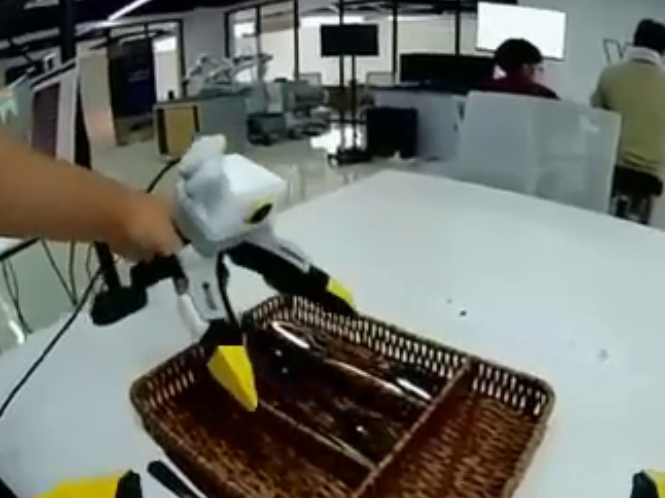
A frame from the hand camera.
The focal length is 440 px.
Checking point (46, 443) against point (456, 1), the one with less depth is point (46, 443).
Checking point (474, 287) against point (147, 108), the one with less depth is point (474, 287).
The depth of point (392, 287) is 658 millimeters.
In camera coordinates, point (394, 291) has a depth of 643 millimeters.
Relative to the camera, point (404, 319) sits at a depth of 574 millimeters.
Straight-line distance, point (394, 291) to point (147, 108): 6605 millimeters.
